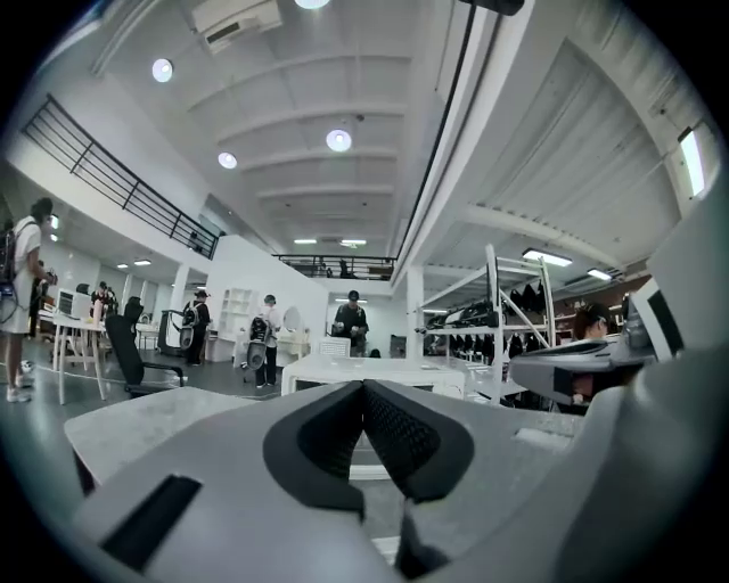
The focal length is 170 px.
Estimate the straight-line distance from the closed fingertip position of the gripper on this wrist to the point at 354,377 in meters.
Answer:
0.268

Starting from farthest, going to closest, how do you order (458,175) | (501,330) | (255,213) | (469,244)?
(255,213)
(469,244)
(458,175)
(501,330)

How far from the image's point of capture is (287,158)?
4.153 metres

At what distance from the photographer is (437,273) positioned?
351.5cm

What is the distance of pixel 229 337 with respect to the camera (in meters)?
3.471

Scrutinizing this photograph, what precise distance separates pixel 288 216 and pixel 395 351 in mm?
6887

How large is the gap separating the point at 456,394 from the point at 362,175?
6087 mm

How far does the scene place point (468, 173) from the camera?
3.682 feet

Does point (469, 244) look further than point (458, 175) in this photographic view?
Yes

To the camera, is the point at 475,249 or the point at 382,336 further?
the point at 382,336

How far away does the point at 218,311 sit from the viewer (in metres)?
3.645

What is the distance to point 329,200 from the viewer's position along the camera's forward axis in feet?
19.398

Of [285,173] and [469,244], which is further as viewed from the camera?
[285,173]

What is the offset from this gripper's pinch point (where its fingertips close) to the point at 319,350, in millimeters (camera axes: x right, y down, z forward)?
(-489, 573, 1690)

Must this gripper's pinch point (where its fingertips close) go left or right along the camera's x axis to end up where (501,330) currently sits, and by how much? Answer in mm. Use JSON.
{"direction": "right", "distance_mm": 855}

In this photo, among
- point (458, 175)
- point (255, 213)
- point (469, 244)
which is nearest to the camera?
point (458, 175)

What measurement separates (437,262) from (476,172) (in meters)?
2.407

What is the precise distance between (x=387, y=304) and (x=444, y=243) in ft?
12.287

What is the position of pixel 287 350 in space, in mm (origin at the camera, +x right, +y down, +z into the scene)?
(-1674, 1263, 3518)

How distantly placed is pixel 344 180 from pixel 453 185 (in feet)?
16.084

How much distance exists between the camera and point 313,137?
3.587m

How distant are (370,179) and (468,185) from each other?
4.736m

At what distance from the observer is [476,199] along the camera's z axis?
5.394ft

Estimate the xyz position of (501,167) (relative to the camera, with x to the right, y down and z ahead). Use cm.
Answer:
(133.5, -121.2, 117.1)

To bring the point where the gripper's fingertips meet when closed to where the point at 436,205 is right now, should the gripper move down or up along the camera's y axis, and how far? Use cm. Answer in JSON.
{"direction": "up", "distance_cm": 104.6}

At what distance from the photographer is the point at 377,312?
20.062 feet

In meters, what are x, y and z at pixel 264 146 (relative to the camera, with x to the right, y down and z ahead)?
(-2.826, -4.219, 3.627)
